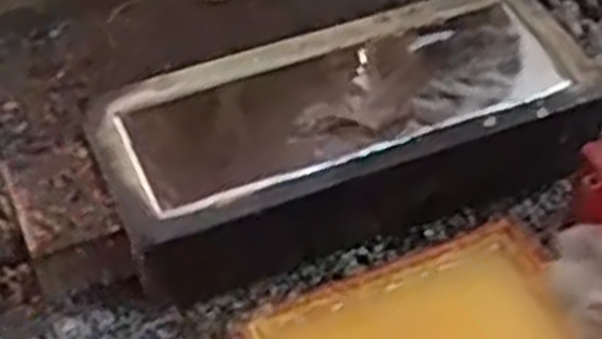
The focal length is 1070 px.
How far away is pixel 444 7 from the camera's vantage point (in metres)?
0.789

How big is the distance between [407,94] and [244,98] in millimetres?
111

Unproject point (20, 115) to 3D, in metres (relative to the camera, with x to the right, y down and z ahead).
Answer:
(-0.213, -0.041, 0.837)

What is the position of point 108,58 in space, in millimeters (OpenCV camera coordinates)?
(-154, -89, 882)

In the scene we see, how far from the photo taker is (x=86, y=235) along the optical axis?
670mm

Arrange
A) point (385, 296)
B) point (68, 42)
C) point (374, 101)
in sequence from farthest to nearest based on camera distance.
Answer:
point (68, 42)
point (374, 101)
point (385, 296)

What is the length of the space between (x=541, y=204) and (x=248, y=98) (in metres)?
0.224

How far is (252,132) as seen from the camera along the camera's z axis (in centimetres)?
72.2

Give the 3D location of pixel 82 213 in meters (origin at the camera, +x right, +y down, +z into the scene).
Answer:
(-0.135, 0.028, 0.676)

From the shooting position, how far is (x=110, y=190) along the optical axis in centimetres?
68.0

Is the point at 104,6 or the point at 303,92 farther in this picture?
the point at 104,6

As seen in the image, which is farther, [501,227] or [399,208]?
[399,208]

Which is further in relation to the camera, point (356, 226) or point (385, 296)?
point (356, 226)

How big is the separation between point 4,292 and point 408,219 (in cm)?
27.8

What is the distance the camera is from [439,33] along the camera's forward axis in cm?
77.5

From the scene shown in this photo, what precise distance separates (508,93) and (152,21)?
33.3cm

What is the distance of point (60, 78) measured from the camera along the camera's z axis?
86.7 cm

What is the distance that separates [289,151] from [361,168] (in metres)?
0.050

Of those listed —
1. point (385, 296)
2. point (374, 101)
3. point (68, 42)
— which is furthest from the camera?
point (68, 42)

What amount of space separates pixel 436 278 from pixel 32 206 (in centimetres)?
25.7

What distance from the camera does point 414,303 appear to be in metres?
0.661

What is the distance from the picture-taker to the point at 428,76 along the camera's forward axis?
0.746m

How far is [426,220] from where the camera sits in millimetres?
755
